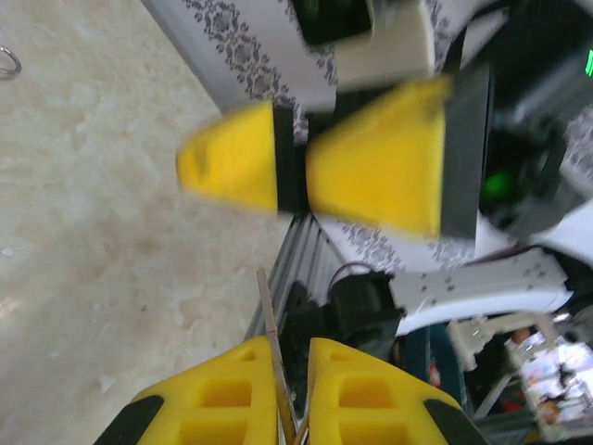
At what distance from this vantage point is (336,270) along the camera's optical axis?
0.742m

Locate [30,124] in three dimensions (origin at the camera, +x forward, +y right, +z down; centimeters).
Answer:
(30.8, -22.2, -8.6)

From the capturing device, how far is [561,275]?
0.406 m

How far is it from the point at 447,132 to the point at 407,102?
0.016 m

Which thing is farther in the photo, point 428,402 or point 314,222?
point 314,222

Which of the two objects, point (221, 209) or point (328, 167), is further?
point (221, 209)

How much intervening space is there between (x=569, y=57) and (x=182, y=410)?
0.210 m

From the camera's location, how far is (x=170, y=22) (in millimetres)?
620

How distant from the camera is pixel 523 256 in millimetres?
426

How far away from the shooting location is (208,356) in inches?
14.14

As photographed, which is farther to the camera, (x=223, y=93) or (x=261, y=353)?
(x=223, y=93)

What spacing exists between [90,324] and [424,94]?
11.00 inches

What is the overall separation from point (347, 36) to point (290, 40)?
49.6cm

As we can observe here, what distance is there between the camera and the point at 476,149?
0.112m

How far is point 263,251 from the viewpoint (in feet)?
1.757

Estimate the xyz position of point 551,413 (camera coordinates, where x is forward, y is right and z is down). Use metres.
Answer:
(2.926, 2.121, 1.520)

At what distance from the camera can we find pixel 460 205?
0.111 m
